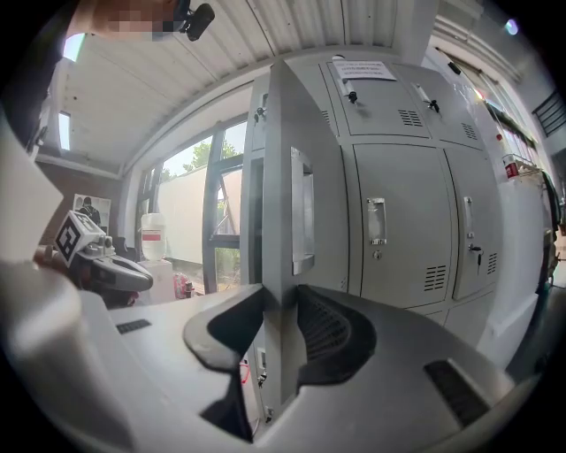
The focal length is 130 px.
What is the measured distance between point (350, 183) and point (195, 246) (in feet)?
5.93

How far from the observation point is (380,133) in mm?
270

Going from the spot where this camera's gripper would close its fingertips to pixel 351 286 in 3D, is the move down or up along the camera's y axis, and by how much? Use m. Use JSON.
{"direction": "down", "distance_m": 0.096}

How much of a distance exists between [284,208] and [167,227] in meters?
2.48

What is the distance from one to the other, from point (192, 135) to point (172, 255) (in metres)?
1.86

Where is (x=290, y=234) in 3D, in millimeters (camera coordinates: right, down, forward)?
(6, 10, 105)

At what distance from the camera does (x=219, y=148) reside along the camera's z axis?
1.41m

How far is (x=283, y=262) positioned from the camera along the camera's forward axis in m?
0.10

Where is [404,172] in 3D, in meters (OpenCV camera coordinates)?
(0.296, -0.121, 0.249)

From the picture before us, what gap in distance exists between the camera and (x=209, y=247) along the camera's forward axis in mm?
1338

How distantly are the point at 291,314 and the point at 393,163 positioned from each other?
1.254 ft

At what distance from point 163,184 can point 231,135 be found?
167.6 cm

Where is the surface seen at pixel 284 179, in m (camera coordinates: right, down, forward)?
(0.001, -0.034, 0.102)

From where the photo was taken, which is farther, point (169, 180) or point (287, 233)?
point (169, 180)

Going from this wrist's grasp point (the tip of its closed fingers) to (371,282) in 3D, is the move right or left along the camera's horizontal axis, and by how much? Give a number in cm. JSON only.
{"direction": "right", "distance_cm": 21.2}

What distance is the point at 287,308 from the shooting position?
100 mm

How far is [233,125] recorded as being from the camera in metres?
1.39

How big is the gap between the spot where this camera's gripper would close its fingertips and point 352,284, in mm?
255

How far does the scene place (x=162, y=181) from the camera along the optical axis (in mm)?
1926

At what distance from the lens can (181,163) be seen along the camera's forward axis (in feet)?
5.74

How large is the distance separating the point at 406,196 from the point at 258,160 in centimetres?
40.5

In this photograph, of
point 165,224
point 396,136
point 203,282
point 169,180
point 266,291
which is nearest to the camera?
point 266,291

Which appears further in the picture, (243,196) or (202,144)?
(202,144)

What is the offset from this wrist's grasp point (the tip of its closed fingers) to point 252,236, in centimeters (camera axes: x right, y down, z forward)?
(-8.0, -1.3, 26.1)

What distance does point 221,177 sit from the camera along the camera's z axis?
4.704 ft

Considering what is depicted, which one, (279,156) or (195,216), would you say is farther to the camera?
(195,216)

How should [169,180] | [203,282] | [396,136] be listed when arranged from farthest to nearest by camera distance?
[169,180] → [203,282] → [396,136]
